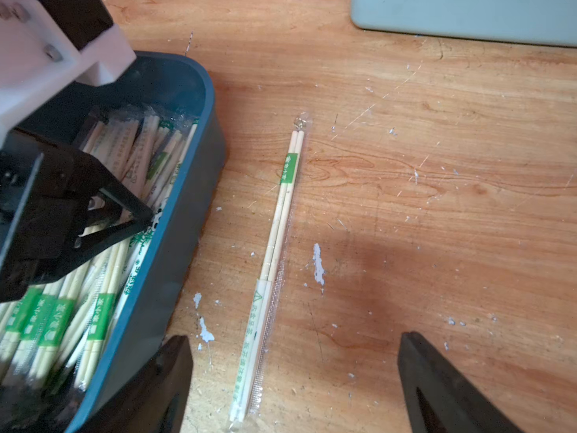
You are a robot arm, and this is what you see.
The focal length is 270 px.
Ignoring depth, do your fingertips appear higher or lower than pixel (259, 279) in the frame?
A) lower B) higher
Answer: A) lower
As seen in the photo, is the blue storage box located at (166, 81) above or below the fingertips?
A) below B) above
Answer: B) above
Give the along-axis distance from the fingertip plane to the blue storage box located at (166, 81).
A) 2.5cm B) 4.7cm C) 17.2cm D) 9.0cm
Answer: C) 17.2cm
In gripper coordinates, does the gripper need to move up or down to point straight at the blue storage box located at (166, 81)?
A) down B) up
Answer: B) up
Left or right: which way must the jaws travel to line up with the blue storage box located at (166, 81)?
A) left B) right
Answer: A) left
